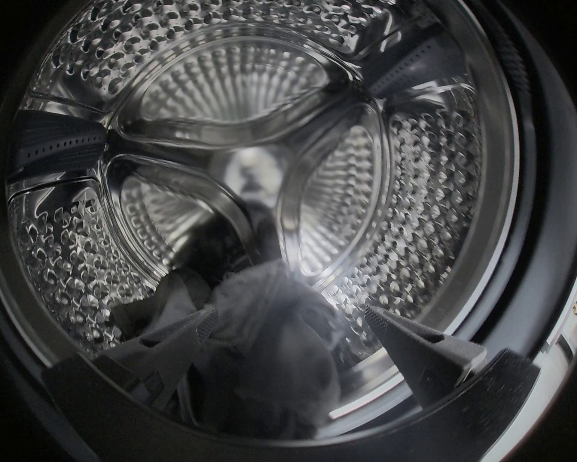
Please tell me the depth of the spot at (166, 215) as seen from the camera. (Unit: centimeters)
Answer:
20.6cm
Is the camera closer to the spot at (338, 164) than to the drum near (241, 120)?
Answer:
no
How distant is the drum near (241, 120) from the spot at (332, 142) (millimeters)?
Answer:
128mm
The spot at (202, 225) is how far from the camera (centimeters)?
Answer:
22.0cm
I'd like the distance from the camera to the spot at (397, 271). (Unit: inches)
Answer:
7.9in
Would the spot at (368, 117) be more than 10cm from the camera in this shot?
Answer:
yes
